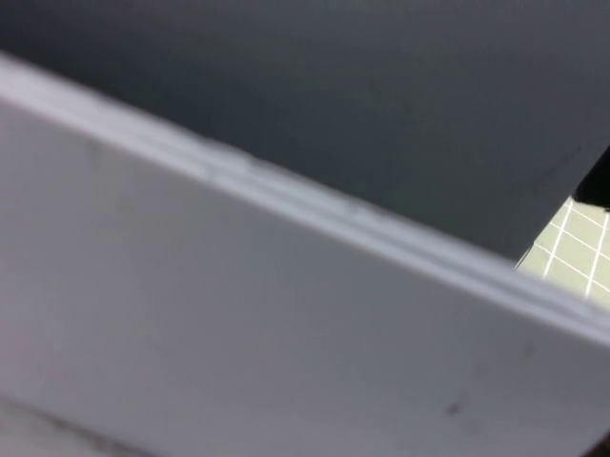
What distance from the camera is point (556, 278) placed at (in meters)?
0.54

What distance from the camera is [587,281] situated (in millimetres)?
553

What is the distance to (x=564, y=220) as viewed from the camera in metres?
0.62

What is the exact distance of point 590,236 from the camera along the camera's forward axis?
24.19 inches

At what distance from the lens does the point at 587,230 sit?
0.62 meters
